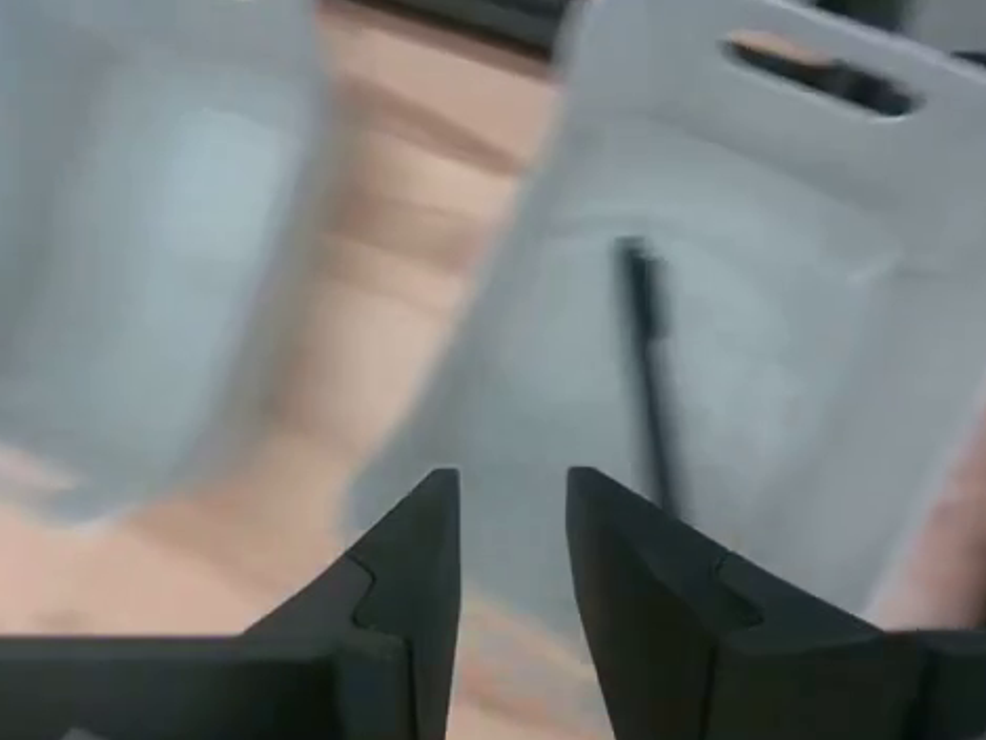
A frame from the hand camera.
<question>Moving forward 0.1 meters along where it's aimed, does the hand stay short of the white tray at pixel (74, 305)? True or false?</question>
<answer>True</answer>
<question>The white tray at pixel (74, 305), left of the hand or right of it?</question>
<answer>I'm going with left.</answer>
